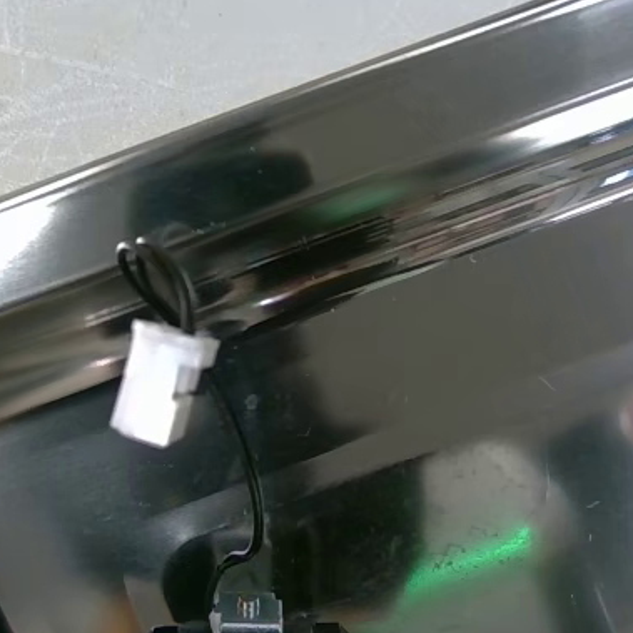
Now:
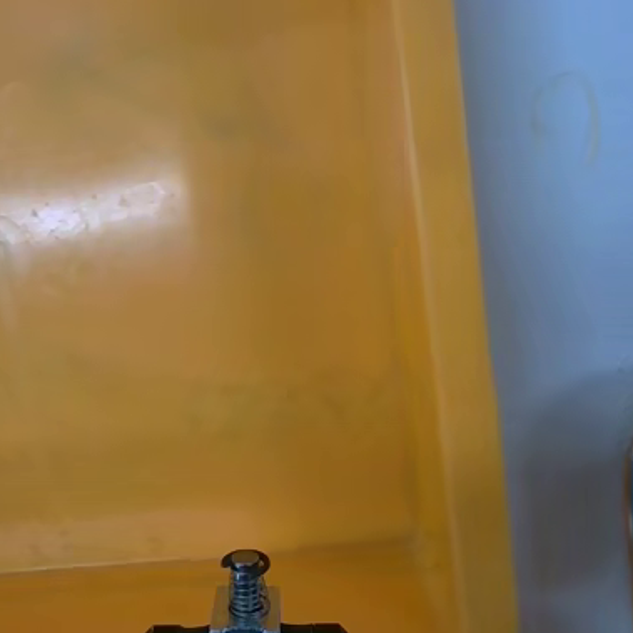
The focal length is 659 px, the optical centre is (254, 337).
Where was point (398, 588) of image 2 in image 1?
out of view
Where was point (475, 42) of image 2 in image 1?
out of view
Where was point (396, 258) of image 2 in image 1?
out of view
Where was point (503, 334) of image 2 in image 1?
out of view
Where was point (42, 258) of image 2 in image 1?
out of view
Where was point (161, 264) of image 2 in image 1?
out of view
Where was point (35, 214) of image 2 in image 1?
out of view
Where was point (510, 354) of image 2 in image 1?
out of view
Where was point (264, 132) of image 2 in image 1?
out of view
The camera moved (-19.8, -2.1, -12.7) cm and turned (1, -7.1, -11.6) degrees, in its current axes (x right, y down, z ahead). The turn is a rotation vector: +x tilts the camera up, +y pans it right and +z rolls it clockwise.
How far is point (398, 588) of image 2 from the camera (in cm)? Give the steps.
In image 1: out of view, so can't triangulate
Estimated depth: about 23.4 cm
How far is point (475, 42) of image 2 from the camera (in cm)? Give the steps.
In image 1: out of view, so can't triangulate
Estimated depth: about 23.0 cm
